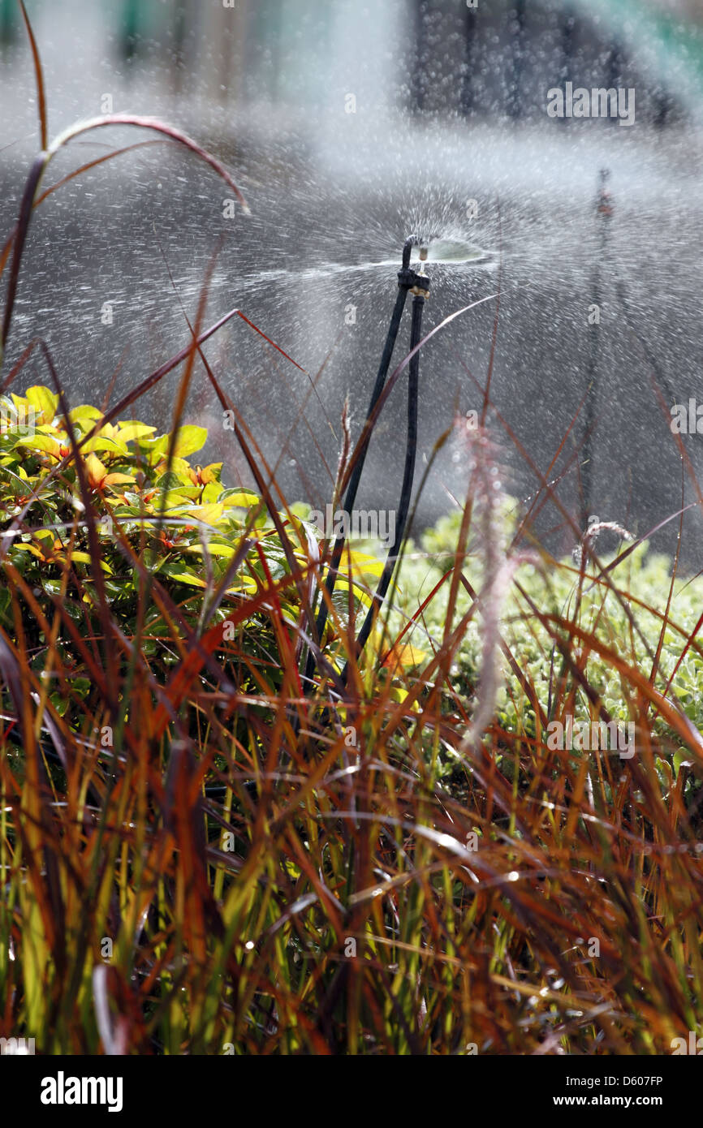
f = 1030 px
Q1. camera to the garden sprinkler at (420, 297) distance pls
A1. 69 cm

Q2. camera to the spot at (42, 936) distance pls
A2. 45 cm

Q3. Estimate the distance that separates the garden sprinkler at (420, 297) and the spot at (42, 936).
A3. 45 cm

